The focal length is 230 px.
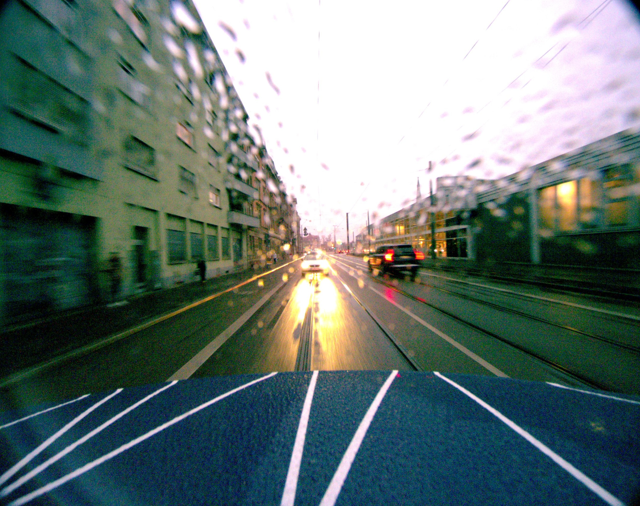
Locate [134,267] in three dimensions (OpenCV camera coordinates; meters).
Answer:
(-7.19, 0.56, 8.94)

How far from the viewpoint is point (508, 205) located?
52.8 feet

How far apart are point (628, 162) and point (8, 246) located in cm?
2092

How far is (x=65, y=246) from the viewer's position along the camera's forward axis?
6.66 m

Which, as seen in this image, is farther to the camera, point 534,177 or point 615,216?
point 534,177

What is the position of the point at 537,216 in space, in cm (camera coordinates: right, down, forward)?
(1271, -212, 1400)

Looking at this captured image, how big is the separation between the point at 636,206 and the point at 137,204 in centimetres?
2013

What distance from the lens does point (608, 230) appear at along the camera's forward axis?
35.4ft

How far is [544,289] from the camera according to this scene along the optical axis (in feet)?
26.8

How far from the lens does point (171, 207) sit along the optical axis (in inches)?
441

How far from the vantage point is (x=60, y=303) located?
21.2 feet

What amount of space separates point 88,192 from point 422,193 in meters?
19.4

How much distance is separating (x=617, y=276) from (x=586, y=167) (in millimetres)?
5529

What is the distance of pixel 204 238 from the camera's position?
14517 millimetres

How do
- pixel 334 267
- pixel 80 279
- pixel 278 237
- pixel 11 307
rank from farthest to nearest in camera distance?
pixel 278 237 > pixel 334 267 > pixel 80 279 > pixel 11 307

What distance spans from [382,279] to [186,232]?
10872 millimetres

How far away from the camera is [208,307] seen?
25.7 feet

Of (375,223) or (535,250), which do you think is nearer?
(535,250)

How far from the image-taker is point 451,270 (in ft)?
49.9

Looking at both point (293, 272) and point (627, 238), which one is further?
point (293, 272)

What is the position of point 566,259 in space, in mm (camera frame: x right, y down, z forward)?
(12921, 329, 12554)

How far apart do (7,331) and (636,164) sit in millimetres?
21265

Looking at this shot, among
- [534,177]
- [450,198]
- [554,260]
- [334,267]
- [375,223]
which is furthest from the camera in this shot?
[375,223]
